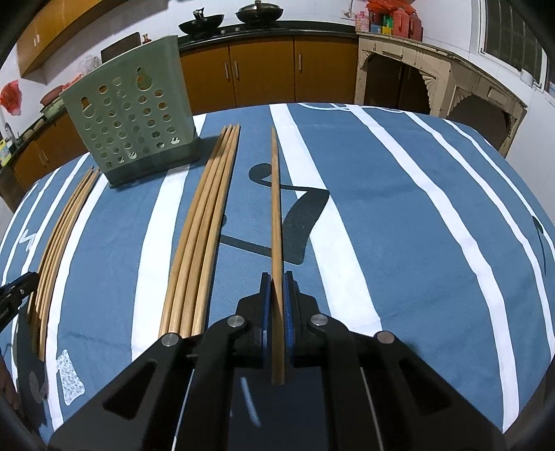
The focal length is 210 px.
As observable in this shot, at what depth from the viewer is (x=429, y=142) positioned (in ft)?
0.837

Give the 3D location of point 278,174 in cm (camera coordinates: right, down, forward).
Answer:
(0.1, -4.9, 20.0)

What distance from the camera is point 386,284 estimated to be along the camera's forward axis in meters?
0.128

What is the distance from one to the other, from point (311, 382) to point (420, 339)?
0.074 m

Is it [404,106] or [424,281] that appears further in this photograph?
[404,106]

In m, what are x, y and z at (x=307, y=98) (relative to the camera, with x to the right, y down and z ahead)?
(0.205, -0.853, 1.249)

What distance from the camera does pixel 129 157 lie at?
0.194 m

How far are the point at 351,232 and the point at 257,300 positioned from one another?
0.311 ft

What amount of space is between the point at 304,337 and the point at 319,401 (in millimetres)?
60

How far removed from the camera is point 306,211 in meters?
0.171

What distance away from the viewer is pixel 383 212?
0.167 meters

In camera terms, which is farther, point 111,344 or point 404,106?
point 404,106

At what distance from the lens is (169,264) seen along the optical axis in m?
0.144

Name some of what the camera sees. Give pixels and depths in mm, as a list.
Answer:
- single chopstick (275, 208): 168 mm
- green perforated utensil holder (131, 118): 160 mm

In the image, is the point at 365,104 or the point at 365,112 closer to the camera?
the point at 365,112

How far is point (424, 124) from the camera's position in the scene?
301 millimetres

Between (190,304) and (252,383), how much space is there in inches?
2.43

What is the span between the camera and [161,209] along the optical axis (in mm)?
180
